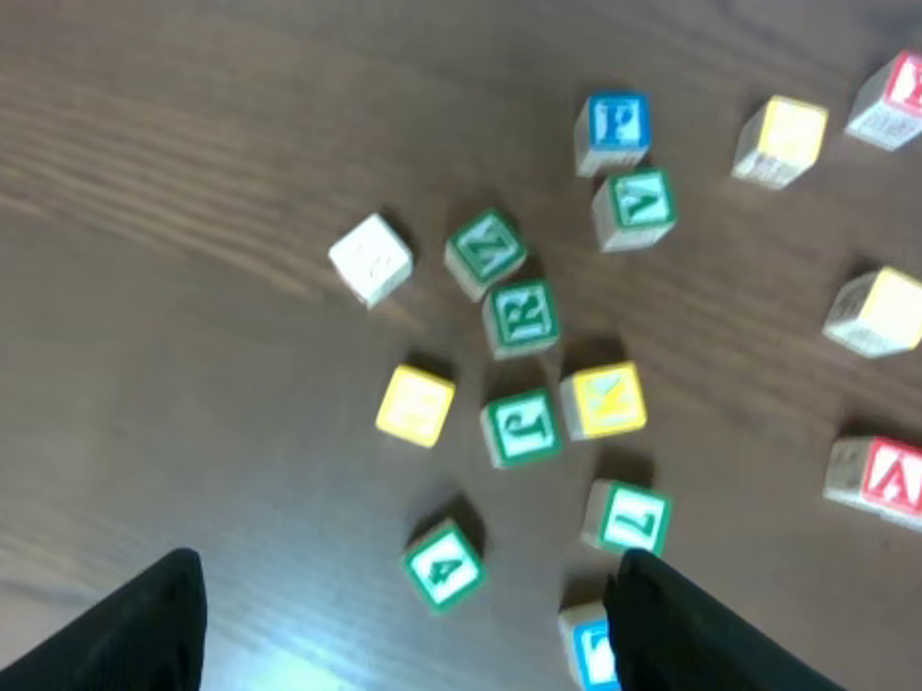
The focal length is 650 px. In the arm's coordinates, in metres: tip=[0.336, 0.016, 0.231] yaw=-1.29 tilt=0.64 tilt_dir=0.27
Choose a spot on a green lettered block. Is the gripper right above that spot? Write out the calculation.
Green lettered block: pixel (520, 425)
Where the gripper would land: (399, 511)
Gap right in the picture ~ 0.058 m
Gap up in the picture ~ 0.042 m
Picture right, in the arm's axes = (cos(yaw), sin(yaw)) = (cos(-1.29), sin(-1.29)) = (0.277, -0.961)
Picture up, in the arm's axes = (-sin(yaw), cos(yaw)) = (0.961, 0.277)
Move = gap right * picture right + gap up * picture up = 0.058 * (0.277, -0.961) + 0.042 * (0.961, 0.277) = (0.056, -0.044) m
Goal = tip + move = (0.336, 0.016) + (0.056, -0.044) = (0.392, -0.028) m
Distance to move = sqrt(0.056**2 + (-0.044)**2) = 0.071 m
Lined up (within 0.02 m)? 0.071 >= 0.02, so no
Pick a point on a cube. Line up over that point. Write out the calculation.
Cube: pixel (781, 138)
Where the gripper would land: (399, 511)
Gap right in the picture ~ 0.192 m
Gap up in the picture ~ 0.186 m
Picture right, in the arm's axes = (cos(yaw), sin(yaw)) = (cos(-1.29), sin(-1.29)) = (0.277, -0.961)
Picture up, in the arm's axes = (-sin(yaw), cos(yaw)) = (0.961, 0.277)
Move = gap right * picture right + gap up * picture up = 0.192 * (0.277, -0.961) + 0.186 * (0.961, 0.277) = (0.232, -0.133) m
Goal = tip + move = (0.336, 0.016) + (0.232, -0.133) = (0.568, -0.117) m
Distance to move = sqrt(0.232**2 + (-0.133)**2) = 0.267 m
Lined up already (within 0.02 m)? 0.267 >= 0.02, so no
